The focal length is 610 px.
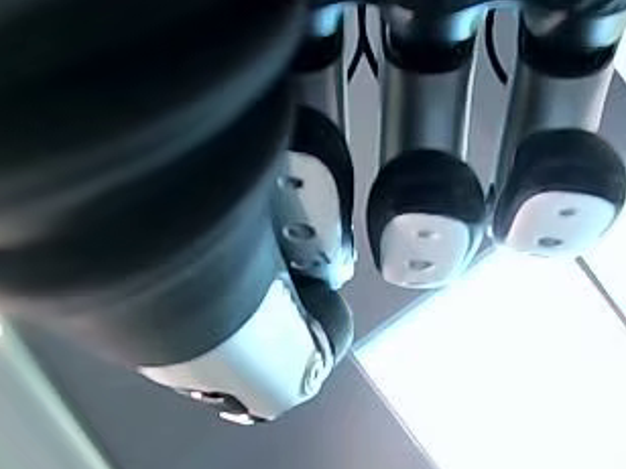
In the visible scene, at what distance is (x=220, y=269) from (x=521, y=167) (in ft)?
0.237

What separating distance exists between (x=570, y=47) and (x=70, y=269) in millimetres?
82

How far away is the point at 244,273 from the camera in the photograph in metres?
0.076

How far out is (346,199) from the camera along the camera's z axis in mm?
125

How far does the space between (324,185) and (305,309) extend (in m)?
0.023

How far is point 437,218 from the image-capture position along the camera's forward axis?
0.426 feet

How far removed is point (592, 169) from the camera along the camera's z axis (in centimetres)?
11.1

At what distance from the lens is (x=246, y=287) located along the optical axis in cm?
7.8

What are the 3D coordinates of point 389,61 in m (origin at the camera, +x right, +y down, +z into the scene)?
(0.014, -0.030, 0.117)

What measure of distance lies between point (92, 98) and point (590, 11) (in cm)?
6.4

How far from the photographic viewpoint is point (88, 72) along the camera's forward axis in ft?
0.178

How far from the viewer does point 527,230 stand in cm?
13.0

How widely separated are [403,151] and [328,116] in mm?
24

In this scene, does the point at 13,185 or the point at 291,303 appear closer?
the point at 13,185

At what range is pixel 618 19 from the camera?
0.291 feet

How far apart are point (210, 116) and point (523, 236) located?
90mm

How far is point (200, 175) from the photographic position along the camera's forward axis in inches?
2.53

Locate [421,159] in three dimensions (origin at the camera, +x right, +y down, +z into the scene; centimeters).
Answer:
(2.4, -1.6, 13.7)

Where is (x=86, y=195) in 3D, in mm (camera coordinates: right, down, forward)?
(-21, -3, 60)
